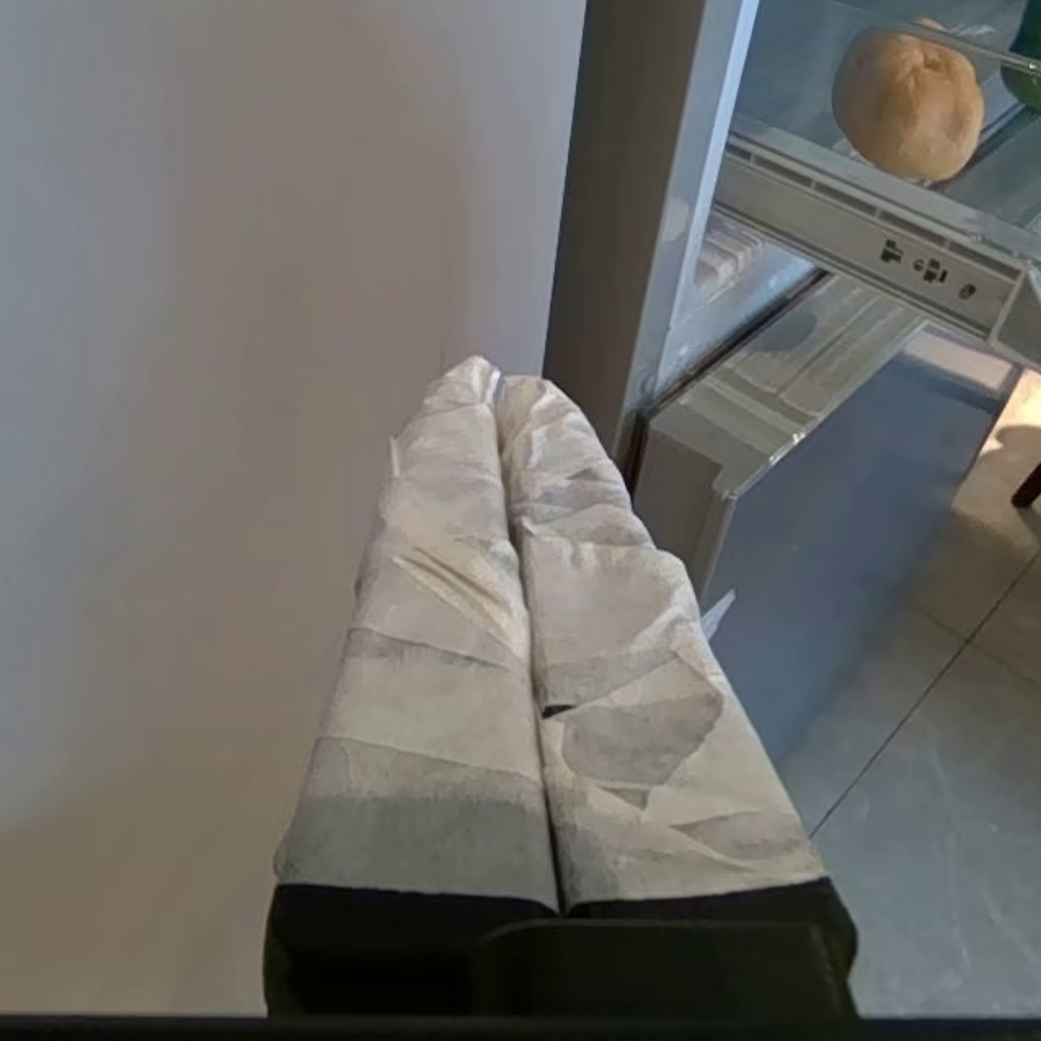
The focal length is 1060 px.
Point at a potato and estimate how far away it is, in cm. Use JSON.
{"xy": [908, 105], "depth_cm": 54.6}
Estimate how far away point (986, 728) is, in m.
1.298
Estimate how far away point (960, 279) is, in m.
0.463
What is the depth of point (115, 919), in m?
0.480
